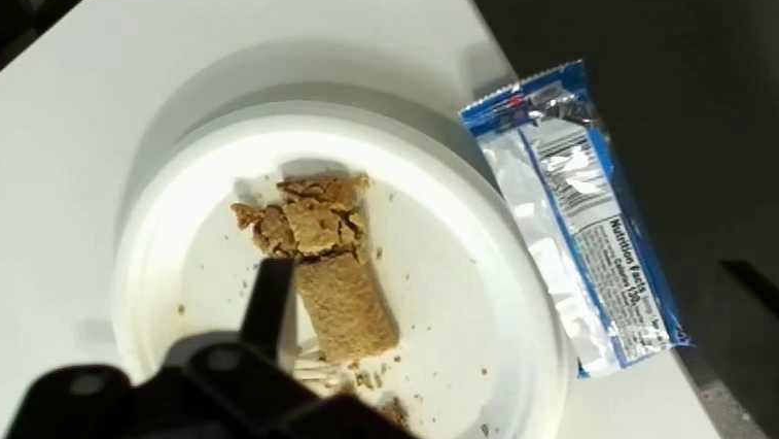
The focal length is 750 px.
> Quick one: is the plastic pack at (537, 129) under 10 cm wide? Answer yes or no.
yes
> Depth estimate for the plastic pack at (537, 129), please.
Roughly 25.7 cm from the viewpoint.
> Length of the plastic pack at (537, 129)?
Roughly 12.0 cm.
